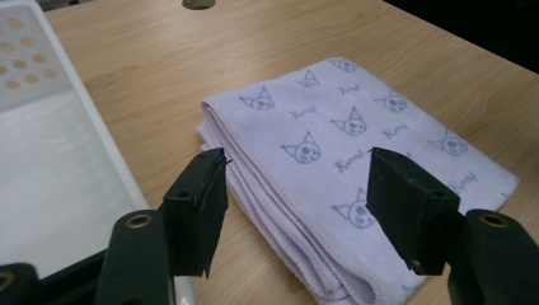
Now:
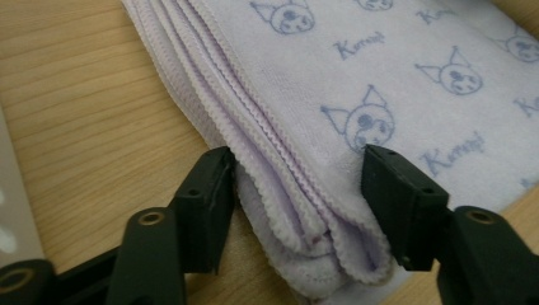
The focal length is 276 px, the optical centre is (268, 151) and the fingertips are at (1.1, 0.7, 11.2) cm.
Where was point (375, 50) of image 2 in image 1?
[359, 163]
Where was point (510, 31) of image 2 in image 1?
[443, 133]
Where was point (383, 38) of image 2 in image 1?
[363, 155]
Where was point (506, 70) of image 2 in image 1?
[442, 164]
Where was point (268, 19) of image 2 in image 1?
[293, 155]
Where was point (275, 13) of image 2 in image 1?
[296, 150]
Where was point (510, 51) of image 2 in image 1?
[444, 149]
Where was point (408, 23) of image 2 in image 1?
[377, 140]
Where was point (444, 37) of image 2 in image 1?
[401, 147]
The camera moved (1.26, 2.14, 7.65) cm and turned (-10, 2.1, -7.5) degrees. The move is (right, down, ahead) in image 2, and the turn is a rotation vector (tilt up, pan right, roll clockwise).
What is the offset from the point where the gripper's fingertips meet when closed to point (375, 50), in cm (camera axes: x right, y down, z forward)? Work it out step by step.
In image 1: (359, 163)
Lens distortion: small
Corrected for the turn = (359, 163) rotated by (10, -2.1, 7.5) degrees = (349, 126)
Shift in y = 126 - 50 = 76 px
Pixels from centre = 126 - 151 = -25 px
Depth = (focal length · move down - pixels from centre · move ahead) / shift = (276 · 2.14 - (-25) · 7.65) / 76 = (590.64 - (-191.25)) / 76 = 781.89 / 76 = 10.3 cm
Right of the camera = (x - centre x) · depth / focal length = (375 - 268) · 10.3 / 276 = 4.0 cm
Down from the camera = (y - centre y) · depth / focal length = (50 - 151) · 10.3 / 276 = -3.8 cm
From the fingertips = (right, down, depth) - fingertips = (4.0, -3.8, 10.3) - (1.1, 0.7, 11.2) = (2.9, -4.5, -0.9) cm
Between the fingers? no
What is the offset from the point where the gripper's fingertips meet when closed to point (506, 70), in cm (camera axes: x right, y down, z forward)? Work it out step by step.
In image 1: (442, 164)
Lens distortion: small
Corrected for the turn = (442, 164) rotated by (10, -2.1, 7.5) degrees = (428, 138)
Shift in x = 428 - 506 = -78 px
Pixels from centre = 428 - 268 = 160 px
Depth = (focal length · move right - pixels from centre · move ahead) / shift = (276 · 1.26 - 160 · 7.65) / (-78) = (347.76 - 1224) / (-78) = -876.24 / (-78) = 11.2 cm
Right of the camera = (x - centre x) · depth / focal length = (506 - 268) · 11.2 / 276 = 9.7 cm
Down from the camera = (y - centre y) · depth / focal length = (70 - 151) · 11.2 / 276 = -3.3 cm
From the fingertips = (right, down, depth) - fingertips = (9.7, -3.3, 11.2) - (1.1, 0.7, 11.2) = (8.6, -4.0, 0.0) cm
Between the fingers? no
